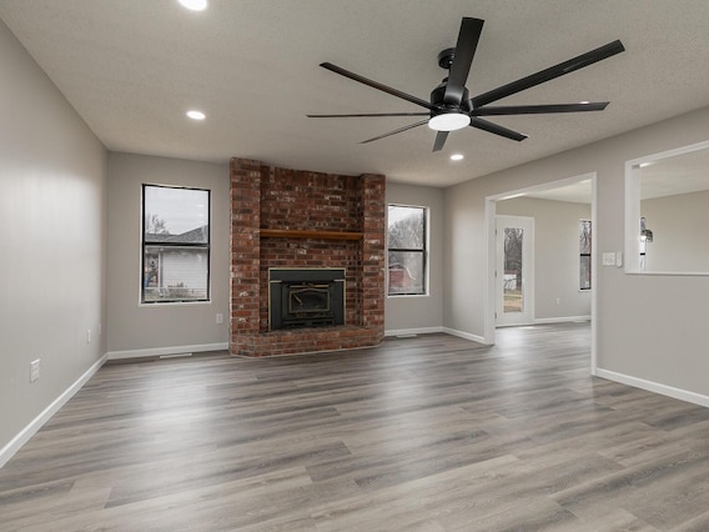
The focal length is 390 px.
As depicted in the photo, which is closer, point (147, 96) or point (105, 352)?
point (147, 96)

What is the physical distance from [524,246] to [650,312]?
4.09 meters

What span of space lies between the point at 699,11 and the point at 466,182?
400 cm

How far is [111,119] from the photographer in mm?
3506

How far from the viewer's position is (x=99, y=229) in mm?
4134

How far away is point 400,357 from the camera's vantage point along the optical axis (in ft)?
15.3

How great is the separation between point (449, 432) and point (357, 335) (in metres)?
2.74

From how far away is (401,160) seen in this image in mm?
4784

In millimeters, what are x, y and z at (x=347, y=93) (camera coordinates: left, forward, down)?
(49, 2882, -1286)

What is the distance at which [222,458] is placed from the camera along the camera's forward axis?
7.34 ft

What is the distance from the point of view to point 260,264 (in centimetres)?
519

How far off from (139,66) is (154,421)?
2433mm

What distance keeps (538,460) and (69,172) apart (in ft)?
13.0

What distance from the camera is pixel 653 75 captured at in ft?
8.54

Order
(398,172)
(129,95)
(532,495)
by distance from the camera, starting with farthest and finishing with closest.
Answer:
(398,172), (129,95), (532,495)

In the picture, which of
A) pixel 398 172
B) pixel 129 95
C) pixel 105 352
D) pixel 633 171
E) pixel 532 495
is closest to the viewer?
pixel 532 495

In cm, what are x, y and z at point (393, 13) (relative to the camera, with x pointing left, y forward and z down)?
(-21, 201, -131)

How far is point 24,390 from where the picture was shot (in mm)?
2418

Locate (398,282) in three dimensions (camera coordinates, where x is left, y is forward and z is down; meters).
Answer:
(-0.73, 6.31, 0.28)

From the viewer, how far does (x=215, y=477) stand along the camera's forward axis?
204cm

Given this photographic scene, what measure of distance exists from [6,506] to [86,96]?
2.77m

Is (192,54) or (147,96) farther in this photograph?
(147,96)
